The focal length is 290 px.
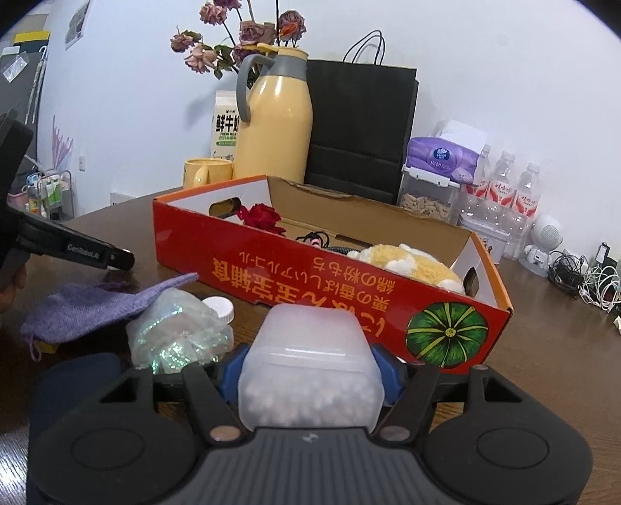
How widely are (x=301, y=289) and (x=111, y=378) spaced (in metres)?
0.148

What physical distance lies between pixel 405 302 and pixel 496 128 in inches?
22.66

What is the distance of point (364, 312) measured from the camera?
8.13 inches

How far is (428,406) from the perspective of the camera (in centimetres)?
6.6

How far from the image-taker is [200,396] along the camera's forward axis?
0.070 metres

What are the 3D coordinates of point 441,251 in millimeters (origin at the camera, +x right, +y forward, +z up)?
(184, 380, 41)

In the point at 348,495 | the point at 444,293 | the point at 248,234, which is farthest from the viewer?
the point at 248,234

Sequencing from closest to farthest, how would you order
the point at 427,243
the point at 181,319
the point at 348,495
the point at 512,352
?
1. the point at 348,495
2. the point at 181,319
3. the point at 512,352
4. the point at 427,243

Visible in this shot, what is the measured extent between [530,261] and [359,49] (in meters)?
0.637

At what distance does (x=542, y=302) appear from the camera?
36.8 cm

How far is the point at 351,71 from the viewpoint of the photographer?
47.5 cm

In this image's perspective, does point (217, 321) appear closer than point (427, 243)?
Yes

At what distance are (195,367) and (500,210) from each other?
63.8 centimetres

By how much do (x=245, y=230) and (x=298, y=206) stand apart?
0.787 ft

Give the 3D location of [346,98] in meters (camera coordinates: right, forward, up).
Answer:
(0.071, 0.505, 0.371)

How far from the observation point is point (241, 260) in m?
0.231

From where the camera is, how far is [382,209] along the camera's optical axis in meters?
0.392

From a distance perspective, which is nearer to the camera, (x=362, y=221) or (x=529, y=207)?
(x=362, y=221)

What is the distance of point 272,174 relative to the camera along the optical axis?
484 mm

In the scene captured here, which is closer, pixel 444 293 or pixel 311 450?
pixel 311 450

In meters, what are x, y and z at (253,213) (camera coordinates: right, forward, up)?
(-0.067, 0.324, 0.077)

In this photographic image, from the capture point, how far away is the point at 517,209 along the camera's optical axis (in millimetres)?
490

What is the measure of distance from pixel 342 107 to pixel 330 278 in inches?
18.62
